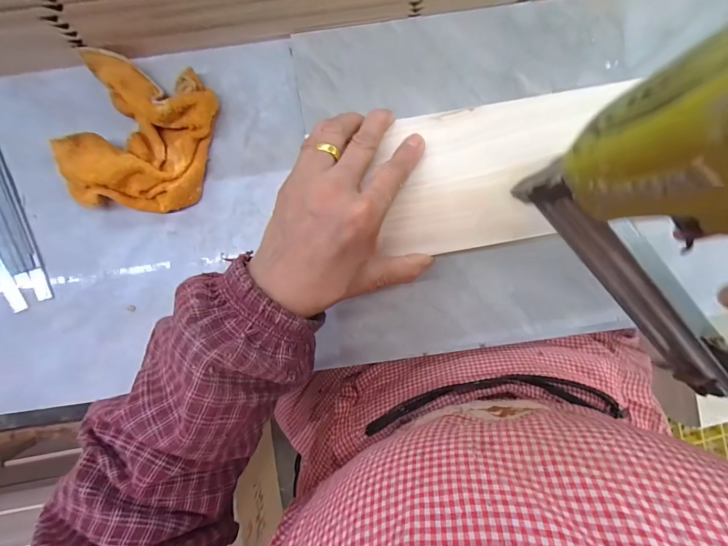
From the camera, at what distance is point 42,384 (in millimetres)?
331

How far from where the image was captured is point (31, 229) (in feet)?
1.057

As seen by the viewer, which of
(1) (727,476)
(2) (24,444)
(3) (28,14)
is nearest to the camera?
(1) (727,476)

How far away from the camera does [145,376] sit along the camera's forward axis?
0.203 meters

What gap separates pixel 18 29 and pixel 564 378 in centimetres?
52.2

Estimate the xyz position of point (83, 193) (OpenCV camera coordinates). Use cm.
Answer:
(-23.9, -6.7, 29.7)

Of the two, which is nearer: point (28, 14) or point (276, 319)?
point (276, 319)

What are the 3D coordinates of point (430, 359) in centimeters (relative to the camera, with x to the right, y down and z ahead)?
(6.7, 8.7, 34.0)

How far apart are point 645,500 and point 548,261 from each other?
0.218 m

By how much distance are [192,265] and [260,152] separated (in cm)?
12.2

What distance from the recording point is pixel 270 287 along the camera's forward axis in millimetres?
199

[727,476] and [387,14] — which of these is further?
[387,14]

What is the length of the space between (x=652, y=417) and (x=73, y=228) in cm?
55.9

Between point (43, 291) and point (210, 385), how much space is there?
0.270 m

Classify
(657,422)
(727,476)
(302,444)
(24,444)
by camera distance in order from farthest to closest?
(24,444) > (302,444) > (657,422) > (727,476)

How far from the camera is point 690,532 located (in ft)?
0.377

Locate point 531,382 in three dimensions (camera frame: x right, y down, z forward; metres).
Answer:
(0.149, 0.097, 0.299)

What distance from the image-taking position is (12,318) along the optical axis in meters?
0.320

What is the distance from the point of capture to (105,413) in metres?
0.183

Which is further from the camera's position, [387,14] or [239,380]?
[387,14]

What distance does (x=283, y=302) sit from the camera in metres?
0.196

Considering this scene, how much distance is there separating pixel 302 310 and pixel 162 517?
5.27 inches

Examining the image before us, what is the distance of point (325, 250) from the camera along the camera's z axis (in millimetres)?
198
